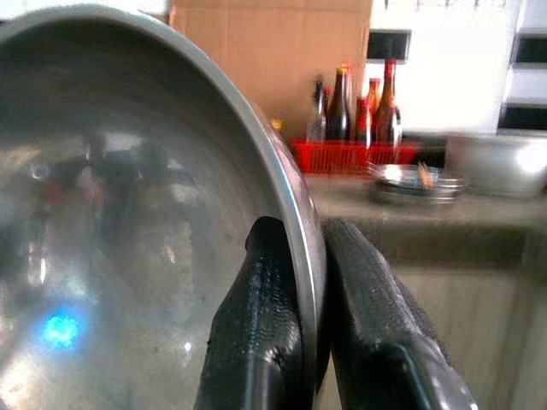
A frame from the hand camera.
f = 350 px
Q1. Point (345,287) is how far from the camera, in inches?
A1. Somewhere near 2.6 inches.

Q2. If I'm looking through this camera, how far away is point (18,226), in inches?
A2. 5.3 inches from the camera.

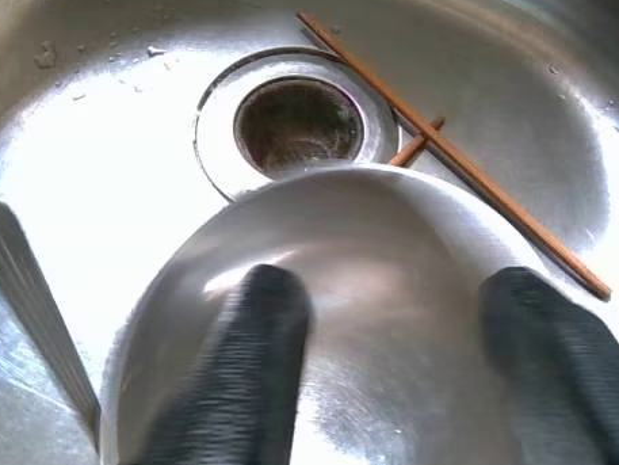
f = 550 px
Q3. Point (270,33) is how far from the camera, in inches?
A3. Somewhere near 11.8 inches.

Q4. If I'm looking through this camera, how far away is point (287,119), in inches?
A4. 11.4 inches from the camera.

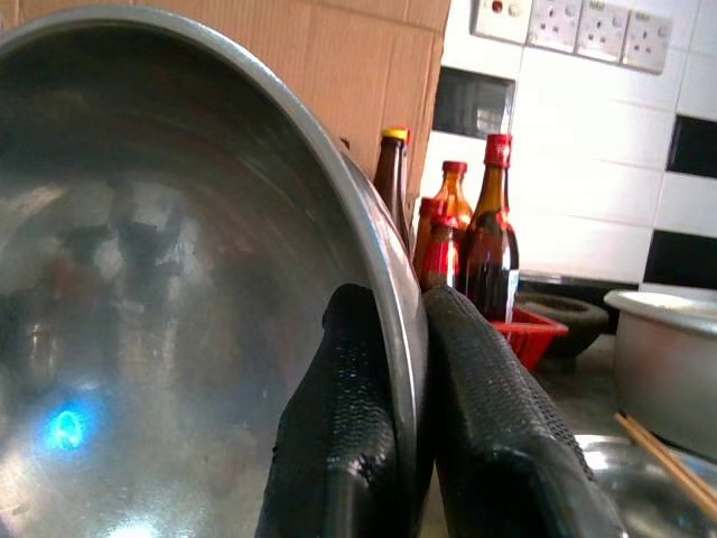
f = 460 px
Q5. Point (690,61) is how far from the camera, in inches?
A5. Somewhere near 29.7 inches.

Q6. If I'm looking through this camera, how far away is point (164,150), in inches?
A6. 4.7 inches from the camera.

